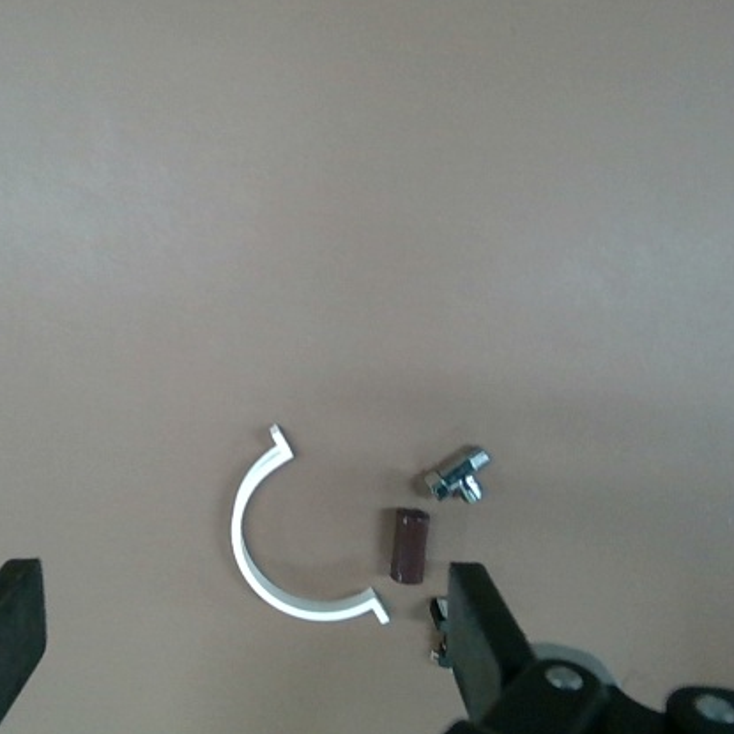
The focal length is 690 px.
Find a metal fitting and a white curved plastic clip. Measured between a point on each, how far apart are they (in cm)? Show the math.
Metal fitting: at (453, 476), depth ≈ 59.9 cm
White curved plastic clip: at (308, 609), depth ≈ 60.6 cm
Offset in the image plane ≈ 17.4 cm
Depth offset = 60.6 − 59.9 = 0.7 cm
Total distance = √(offset in the image plane² + depth offset²) = √(17.4² + 0.7²) = 17.4 cm
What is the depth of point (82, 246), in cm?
59.1
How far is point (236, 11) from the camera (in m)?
0.580
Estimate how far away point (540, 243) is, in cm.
60.5
